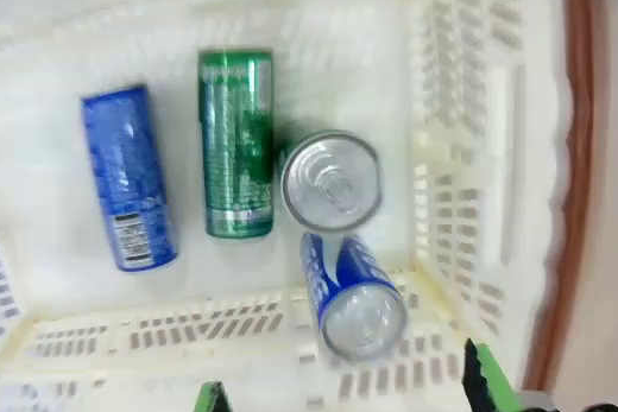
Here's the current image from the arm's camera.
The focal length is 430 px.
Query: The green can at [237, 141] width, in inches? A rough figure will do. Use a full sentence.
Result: From the image, the width of the green can at [237, 141] is estimated at 2in.
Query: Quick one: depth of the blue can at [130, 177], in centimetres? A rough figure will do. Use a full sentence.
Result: The blue can at [130, 177] has a depth from the camera of 27cm.
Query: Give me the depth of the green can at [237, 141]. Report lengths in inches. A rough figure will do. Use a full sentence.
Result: The green can at [237, 141] sits 11in from the camera.
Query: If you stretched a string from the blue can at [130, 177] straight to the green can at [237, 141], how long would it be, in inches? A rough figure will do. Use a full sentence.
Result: The green can at [237, 141] lies at a distance from the blue can at [130, 177] of about 3in.
